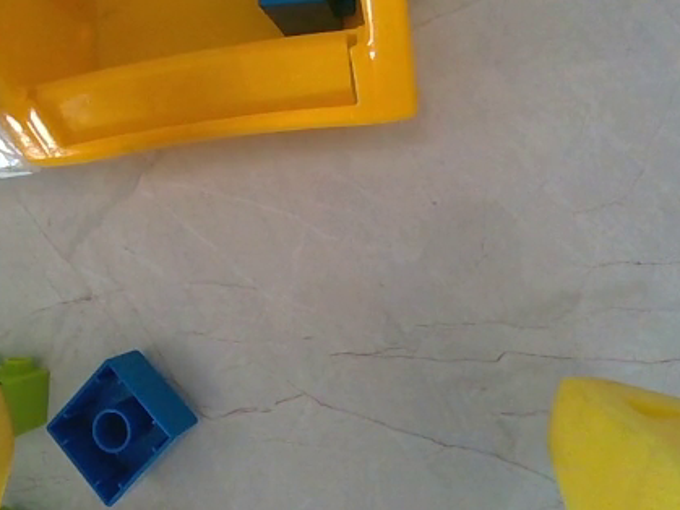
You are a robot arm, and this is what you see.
Prompt: Suppose the image is mirrored so that its left and right trade places. Is the yellow container @ (226, 99) then on the right or left side?
1) left 2) right
Response: 2

Prompt: Facing the lens head-on, would the blue brick @ (119, 424) be off to your right or left?
1) right 2) left
Response: 1

